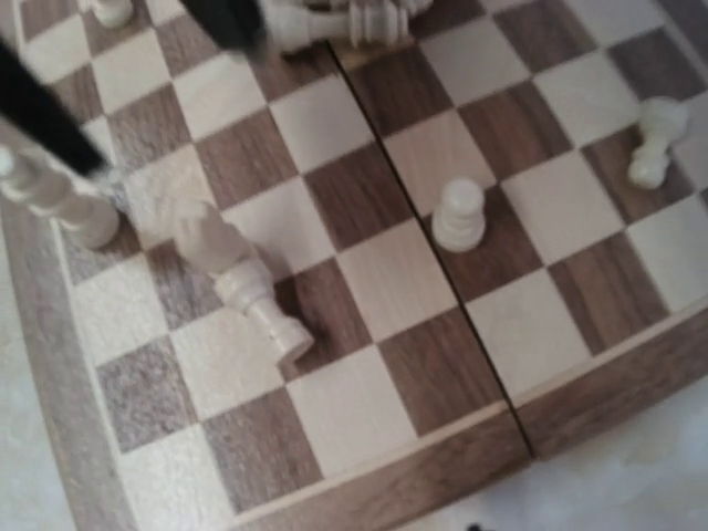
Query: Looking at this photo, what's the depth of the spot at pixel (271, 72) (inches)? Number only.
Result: 7.8
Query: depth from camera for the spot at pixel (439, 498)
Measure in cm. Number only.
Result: 15.4
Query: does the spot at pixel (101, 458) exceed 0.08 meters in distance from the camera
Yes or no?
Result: Yes.
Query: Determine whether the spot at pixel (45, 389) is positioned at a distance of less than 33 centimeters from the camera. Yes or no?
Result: Yes.
